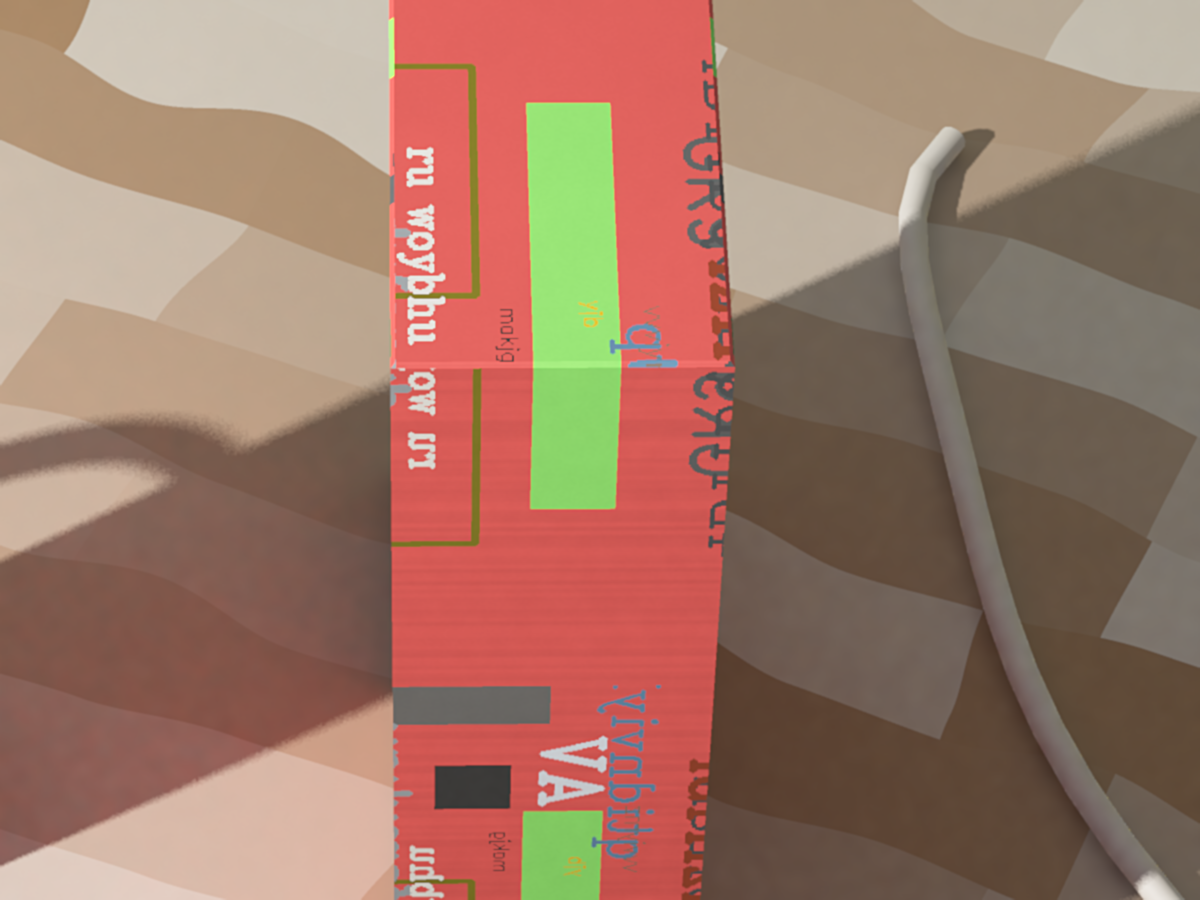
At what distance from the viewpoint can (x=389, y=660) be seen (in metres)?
1.130

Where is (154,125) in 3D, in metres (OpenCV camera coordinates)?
(-0.103, -0.075, 1.233)

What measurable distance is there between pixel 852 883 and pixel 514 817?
0.390ft

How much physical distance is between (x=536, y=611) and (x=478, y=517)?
0.028m

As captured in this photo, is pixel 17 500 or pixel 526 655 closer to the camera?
pixel 526 655

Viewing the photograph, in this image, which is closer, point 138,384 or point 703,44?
point 703,44

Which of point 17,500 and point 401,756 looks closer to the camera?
point 401,756

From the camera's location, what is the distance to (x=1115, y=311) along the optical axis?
1202mm

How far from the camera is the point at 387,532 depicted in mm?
1154

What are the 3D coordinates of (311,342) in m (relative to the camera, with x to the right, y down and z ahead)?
(-0.064, -0.024, 1.190)

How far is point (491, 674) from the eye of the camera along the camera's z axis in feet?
3.172

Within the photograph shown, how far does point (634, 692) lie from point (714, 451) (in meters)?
0.068

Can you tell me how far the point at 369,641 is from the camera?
113.4cm

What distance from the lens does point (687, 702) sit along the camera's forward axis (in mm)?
975

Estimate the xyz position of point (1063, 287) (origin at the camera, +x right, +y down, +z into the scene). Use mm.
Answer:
(105, -37, 1207)

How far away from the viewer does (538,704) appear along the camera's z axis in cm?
97.4

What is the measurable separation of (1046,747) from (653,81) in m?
0.224

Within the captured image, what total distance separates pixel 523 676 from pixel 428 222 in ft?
0.303

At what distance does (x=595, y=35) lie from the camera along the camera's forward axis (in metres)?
0.957

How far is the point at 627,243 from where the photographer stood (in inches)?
36.35

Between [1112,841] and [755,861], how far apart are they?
74 millimetres
